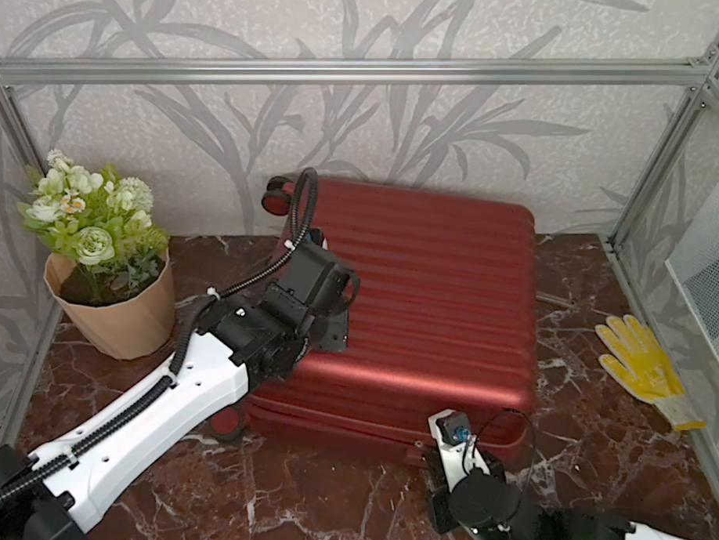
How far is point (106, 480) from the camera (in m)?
0.440
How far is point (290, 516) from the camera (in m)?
0.866
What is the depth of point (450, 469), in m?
0.673
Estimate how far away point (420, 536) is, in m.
0.848
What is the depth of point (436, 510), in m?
0.677
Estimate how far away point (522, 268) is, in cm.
86.9
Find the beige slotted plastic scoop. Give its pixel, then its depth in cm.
(550, 274), 117.8 cm
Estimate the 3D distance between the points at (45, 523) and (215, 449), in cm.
53.4
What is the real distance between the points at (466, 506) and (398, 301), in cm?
31.4
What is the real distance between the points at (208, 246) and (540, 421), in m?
0.723
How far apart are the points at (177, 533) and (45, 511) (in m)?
0.481
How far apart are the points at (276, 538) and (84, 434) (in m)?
0.481
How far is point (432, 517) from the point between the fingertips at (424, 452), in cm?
11.1
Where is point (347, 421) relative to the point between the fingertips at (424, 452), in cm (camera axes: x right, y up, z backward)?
-10.4, 3.7, -2.2
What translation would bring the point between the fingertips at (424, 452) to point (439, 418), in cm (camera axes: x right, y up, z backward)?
-0.1, 6.8, 9.9
